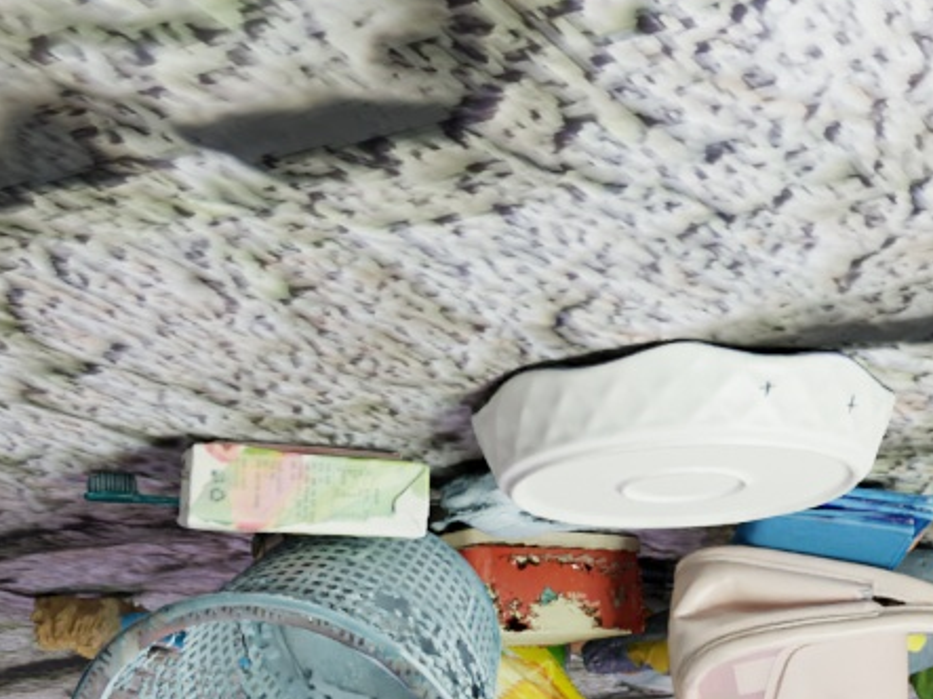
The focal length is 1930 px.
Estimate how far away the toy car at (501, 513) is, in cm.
107.4
